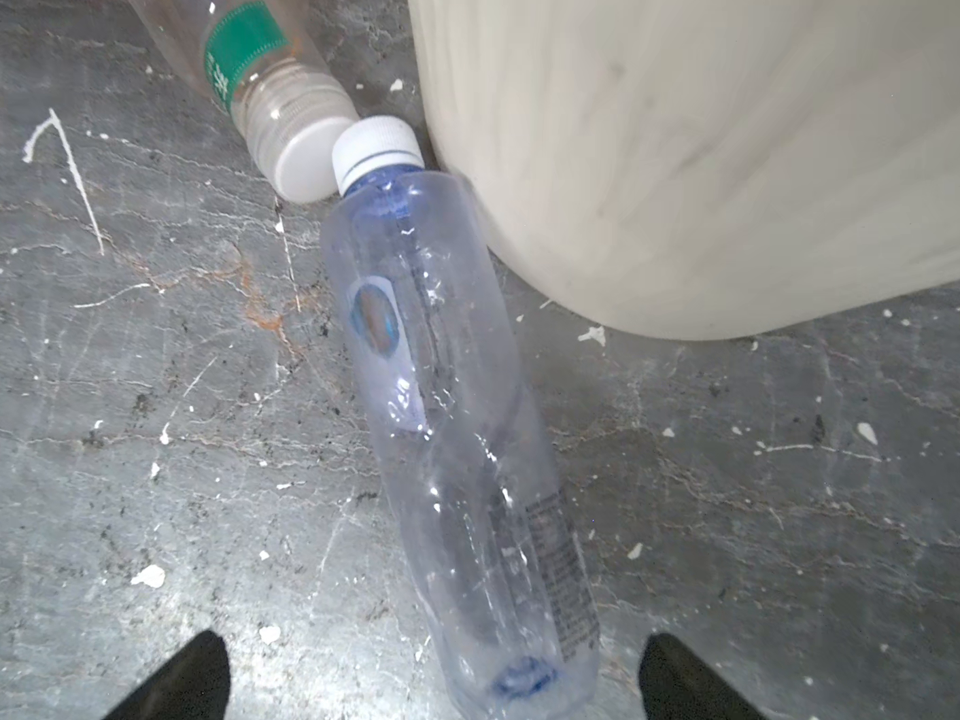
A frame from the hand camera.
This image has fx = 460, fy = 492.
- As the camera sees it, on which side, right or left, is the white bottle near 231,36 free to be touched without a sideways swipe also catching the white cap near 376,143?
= left
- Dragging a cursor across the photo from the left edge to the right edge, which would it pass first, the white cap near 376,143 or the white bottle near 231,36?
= the white bottle
